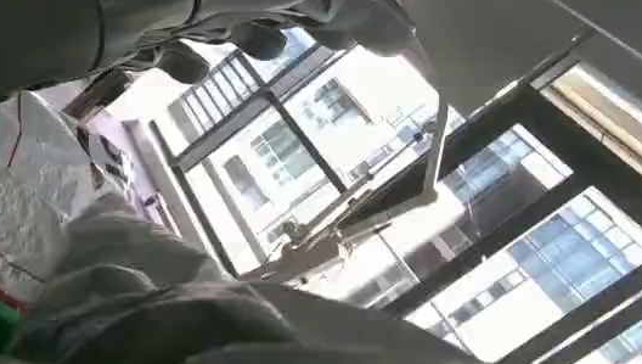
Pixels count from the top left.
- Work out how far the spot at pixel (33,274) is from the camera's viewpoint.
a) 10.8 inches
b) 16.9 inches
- b) 16.9 inches
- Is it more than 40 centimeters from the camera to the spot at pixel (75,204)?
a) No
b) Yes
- b) Yes
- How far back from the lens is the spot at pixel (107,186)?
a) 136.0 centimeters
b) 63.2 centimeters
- b) 63.2 centimeters
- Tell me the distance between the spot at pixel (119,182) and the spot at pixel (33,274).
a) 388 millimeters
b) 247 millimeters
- b) 247 millimeters
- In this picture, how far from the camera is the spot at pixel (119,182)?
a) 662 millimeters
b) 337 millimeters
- a) 662 millimeters
